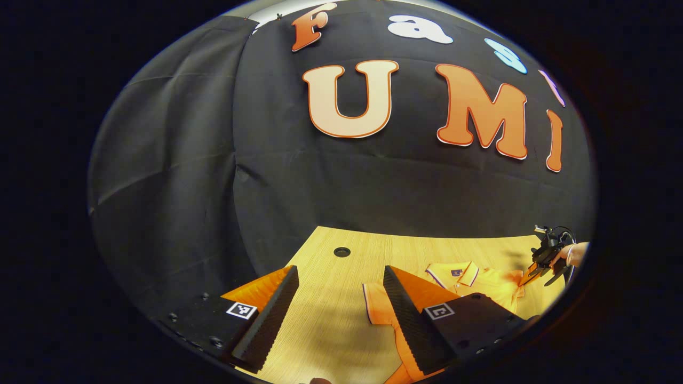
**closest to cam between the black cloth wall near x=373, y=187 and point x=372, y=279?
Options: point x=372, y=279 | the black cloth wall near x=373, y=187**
point x=372, y=279

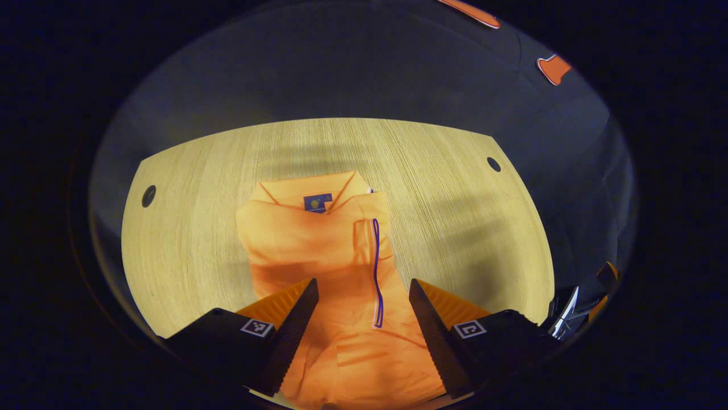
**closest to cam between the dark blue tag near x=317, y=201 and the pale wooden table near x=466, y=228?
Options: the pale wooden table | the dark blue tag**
the dark blue tag

